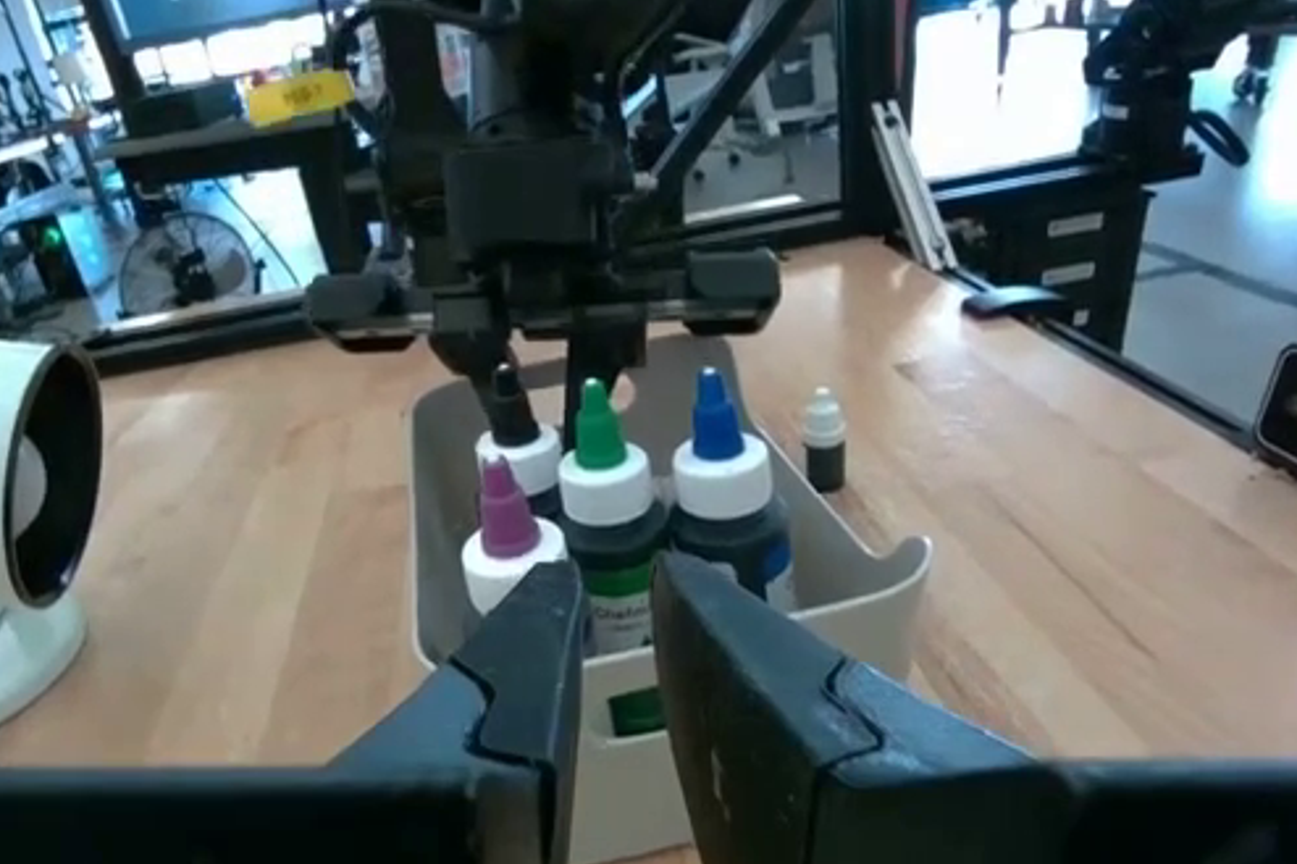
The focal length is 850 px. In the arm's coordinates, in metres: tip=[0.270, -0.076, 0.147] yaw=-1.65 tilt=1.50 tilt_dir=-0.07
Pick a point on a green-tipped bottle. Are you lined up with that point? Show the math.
Green-tipped bottle: pixel (613, 510)
Going straight down, the gripper lands: below the picture
Gap right in the picture: about 0.006 m
Gap up in the picture: about 0.119 m
Picture right, in the arm's axes = (cos(yaw), sin(yaw)) = (cos(-1.65), sin(-1.65)) = (-0.079, -0.997)
Picture up, in the arm's axes = (-sin(yaw), cos(yaw)) = (0.997, -0.079)
Move = gap right * picture right + gap up * picture up = 0.006 * (-0.079, -0.997) + 0.119 * (0.997, -0.079) = (0.118, -0.015) m
Target = tip + move = (0.270, -0.076) + (0.118, -0.015) = (0.388, -0.091) m
Distance to move = sqrt(0.118^2 + (-0.015)^2) = 0.119 m
Lined up (within 0.02 m)? 0.119 >= 0.02, so no
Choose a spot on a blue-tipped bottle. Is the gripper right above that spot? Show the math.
Blue-tipped bottle: pixel (728, 523)
Going straight down, the gripper lands: below the picture
Gap right in the picture: about 0.037 m
Gap up in the picture: about 0.114 m
Picture right, in the arm's axes = (cos(yaw), sin(yaw)) = (cos(-1.65), sin(-1.65)) = (-0.079, -0.997)
Picture up, in the arm's axes = (-sin(yaw), cos(yaw)) = (0.997, -0.079)
Move = gap right * picture right + gap up * picture up = 0.037 * (-0.079, -0.997) + 0.114 * (0.997, -0.079) = (0.111, -0.046) m
Target = tip + move = (0.270, -0.076) + (0.111, -0.046) = (0.381, -0.122) m
Distance to move = sqrt(0.111^2 + (-0.046)^2) = 0.120 m
Lined up (within 0.02 m)? 0.120 >= 0.02, so no
